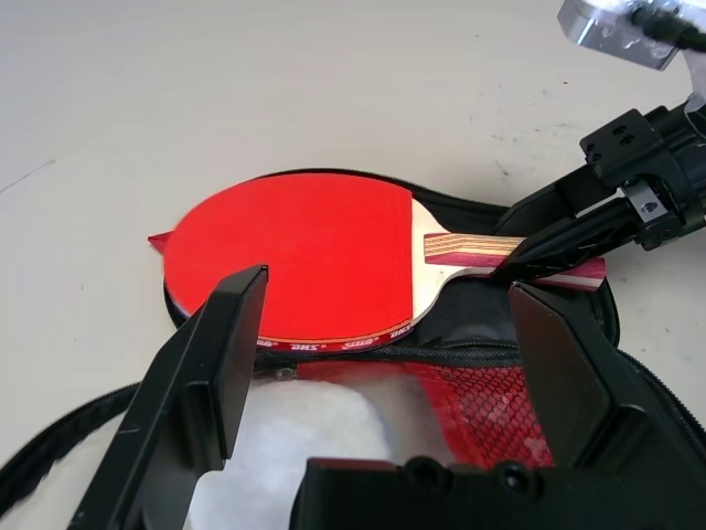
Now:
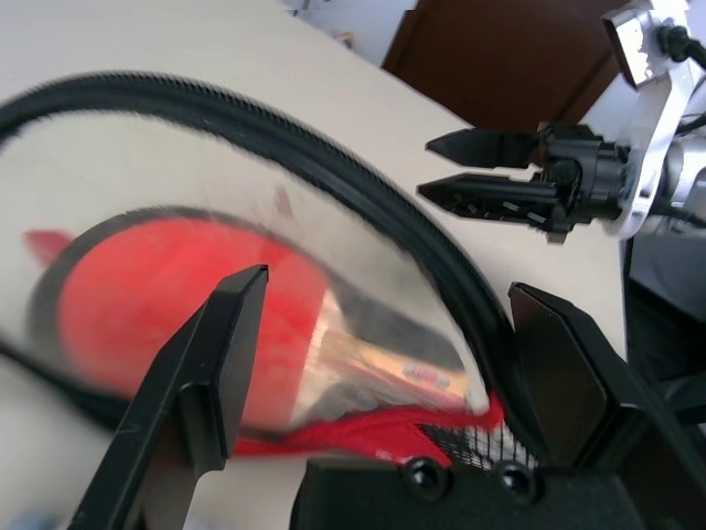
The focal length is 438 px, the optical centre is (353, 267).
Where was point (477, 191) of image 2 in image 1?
moved
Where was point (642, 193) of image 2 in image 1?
out of view
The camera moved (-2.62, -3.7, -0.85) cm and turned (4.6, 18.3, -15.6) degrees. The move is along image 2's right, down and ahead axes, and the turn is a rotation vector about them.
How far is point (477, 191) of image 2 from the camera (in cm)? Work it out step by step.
In image 1: it moved, so can't triangulate
Depth by eye ~ 24.9 cm
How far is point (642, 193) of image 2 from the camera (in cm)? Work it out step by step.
In image 1: out of view, so can't triangulate
Depth by eye ~ 24.4 cm
